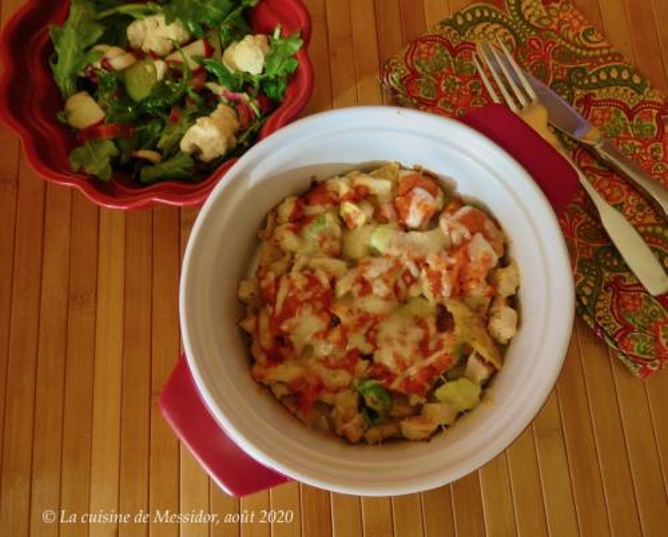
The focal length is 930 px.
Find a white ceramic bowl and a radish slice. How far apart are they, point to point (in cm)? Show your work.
White ceramic bowl: pixel (237, 251), depth ≈ 51.3 cm
Radish slice: pixel (106, 131), depth ≈ 53.9 cm
Gap in the image plane ≈ 10.5 cm
Depth gap = 53.9 − 51.3 = 2.6 cm
Straight-line distance = √(gap in the image plane² + depth gap²) = √(10.5² + 2.6²) = 10.8 cm
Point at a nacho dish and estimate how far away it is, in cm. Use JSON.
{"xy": [380, 305], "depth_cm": 49.7}
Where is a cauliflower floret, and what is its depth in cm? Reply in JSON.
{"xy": [156, 35], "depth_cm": 55.3}
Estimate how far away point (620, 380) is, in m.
0.559
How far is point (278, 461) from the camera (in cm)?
44.6
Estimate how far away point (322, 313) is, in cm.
49.7
